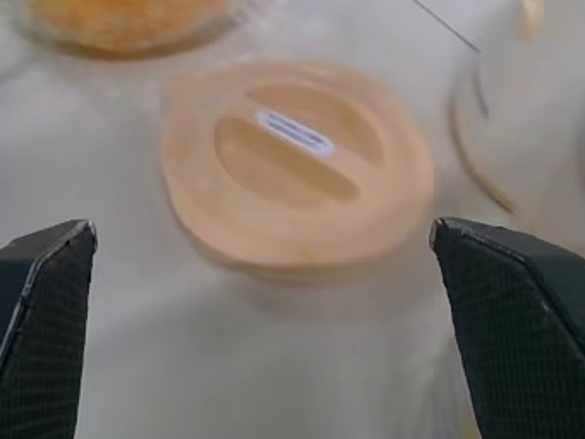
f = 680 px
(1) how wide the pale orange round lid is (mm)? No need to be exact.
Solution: Approximately 124 millimetres
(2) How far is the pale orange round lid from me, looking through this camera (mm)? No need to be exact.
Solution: Approximately 301 millimetres
